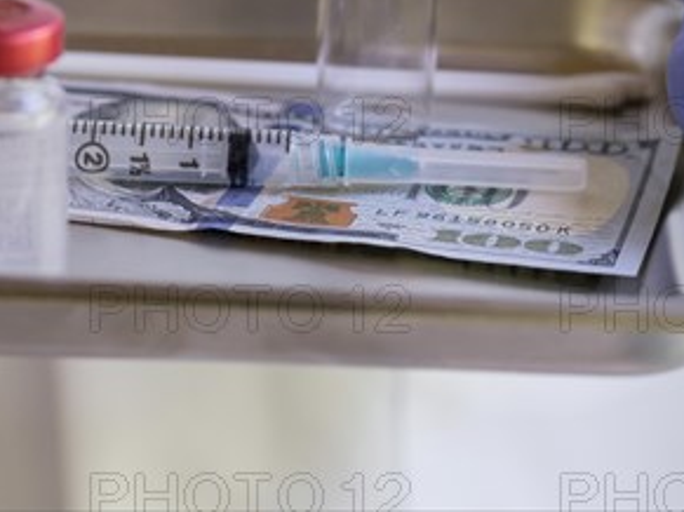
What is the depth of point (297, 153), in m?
0.756
